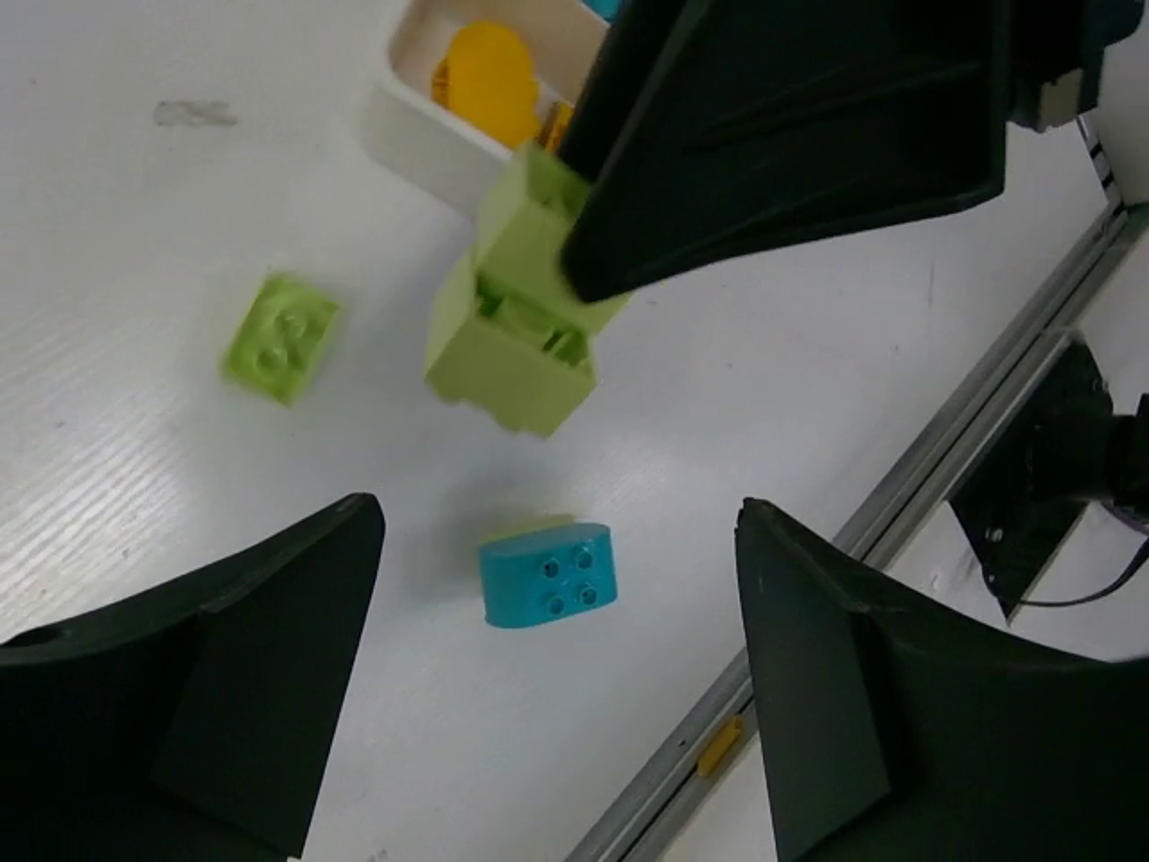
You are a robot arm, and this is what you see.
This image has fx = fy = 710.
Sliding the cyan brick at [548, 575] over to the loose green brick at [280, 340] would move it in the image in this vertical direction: up.
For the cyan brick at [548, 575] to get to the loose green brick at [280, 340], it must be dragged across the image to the left.
